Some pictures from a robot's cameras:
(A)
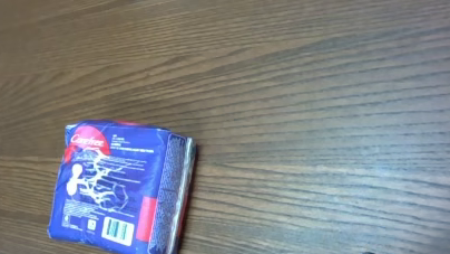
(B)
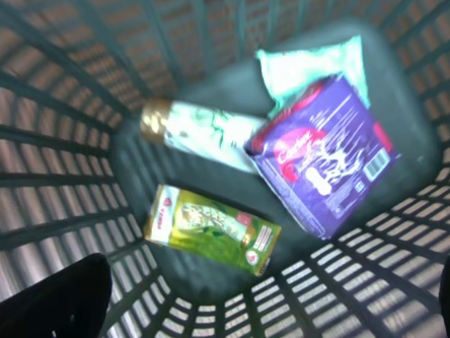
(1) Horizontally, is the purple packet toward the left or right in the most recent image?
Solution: right
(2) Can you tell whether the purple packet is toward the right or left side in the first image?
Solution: left
